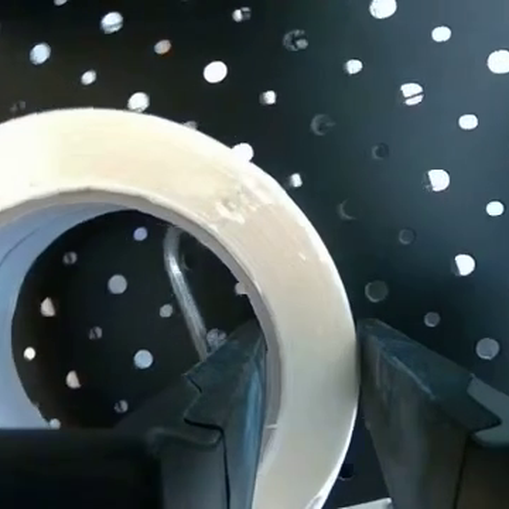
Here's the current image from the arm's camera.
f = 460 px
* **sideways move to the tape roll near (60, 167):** Left by 5.4 cm
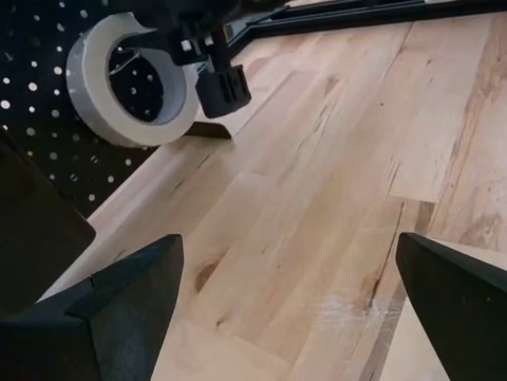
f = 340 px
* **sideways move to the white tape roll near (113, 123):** Left by 13.3 cm
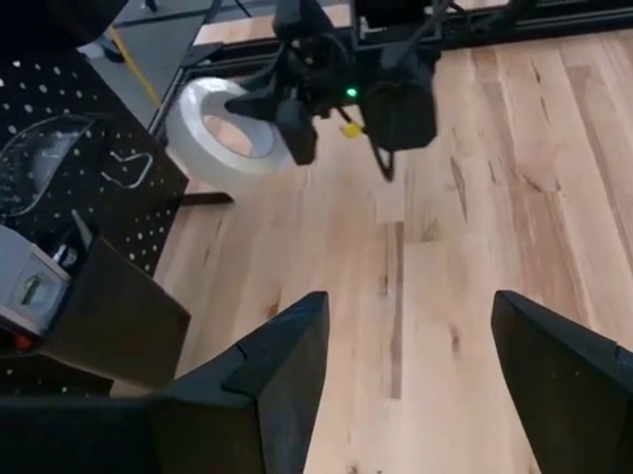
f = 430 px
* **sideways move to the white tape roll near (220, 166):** Left by 15.3 cm
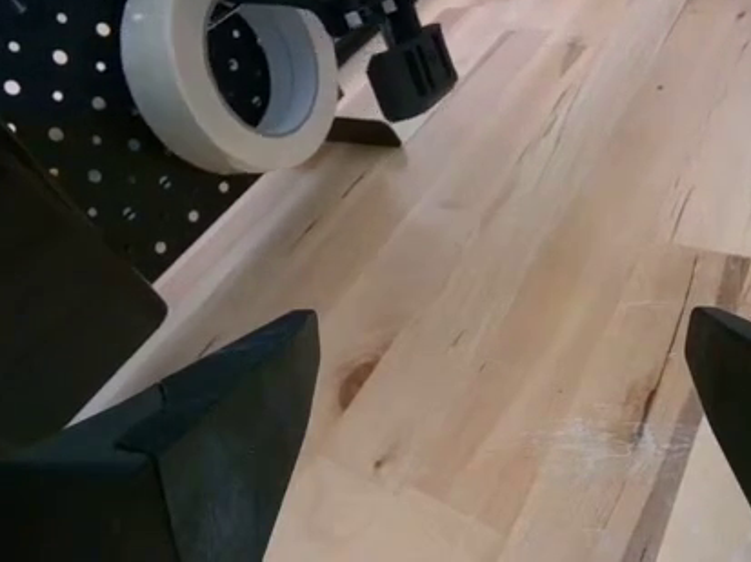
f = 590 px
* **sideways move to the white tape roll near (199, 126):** Left by 13.3 cm
